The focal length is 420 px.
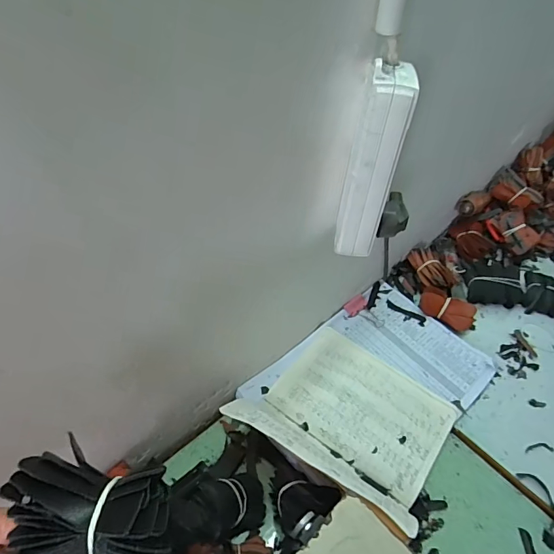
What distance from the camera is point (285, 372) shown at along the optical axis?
1.826 ft

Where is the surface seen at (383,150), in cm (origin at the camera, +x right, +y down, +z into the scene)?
(8.4, -9.9, 32.9)

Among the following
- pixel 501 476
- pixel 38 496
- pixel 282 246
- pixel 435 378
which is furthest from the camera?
pixel 435 378

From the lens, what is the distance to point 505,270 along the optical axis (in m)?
0.699

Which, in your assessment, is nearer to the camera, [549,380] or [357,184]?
[357,184]

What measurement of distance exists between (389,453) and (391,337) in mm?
172

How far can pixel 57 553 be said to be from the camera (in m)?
0.191

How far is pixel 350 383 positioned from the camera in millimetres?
552

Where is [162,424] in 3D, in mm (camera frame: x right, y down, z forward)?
(-128, 163, 463)

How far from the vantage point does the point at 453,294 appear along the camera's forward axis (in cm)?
68.4

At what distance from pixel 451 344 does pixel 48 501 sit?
54.7cm

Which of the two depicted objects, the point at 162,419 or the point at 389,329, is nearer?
the point at 162,419

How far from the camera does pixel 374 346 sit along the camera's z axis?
1.952 ft

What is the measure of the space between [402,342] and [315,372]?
5.56 inches

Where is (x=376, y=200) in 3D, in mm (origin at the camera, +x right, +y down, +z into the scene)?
(87, -67, 365)

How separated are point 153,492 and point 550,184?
0.843 m

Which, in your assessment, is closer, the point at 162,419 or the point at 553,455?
the point at 162,419

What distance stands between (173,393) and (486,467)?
0.387 metres

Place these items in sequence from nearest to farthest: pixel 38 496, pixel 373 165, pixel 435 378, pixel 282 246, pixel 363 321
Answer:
pixel 38 496 → pixel 373 165 → pixel 282 246 → pixel 435 378 → pixel 363 321

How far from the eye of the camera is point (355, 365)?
1.871 ft

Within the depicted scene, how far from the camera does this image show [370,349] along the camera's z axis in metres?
0.592

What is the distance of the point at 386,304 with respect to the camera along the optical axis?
645mm

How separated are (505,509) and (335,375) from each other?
24.1 centimetres
